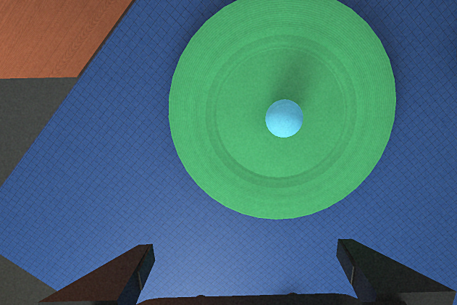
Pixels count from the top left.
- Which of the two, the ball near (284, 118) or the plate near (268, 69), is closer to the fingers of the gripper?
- The ball.
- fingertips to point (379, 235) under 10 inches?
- No.
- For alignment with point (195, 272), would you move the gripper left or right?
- Left.
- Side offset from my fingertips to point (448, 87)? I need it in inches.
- Right by 9.7 inches.
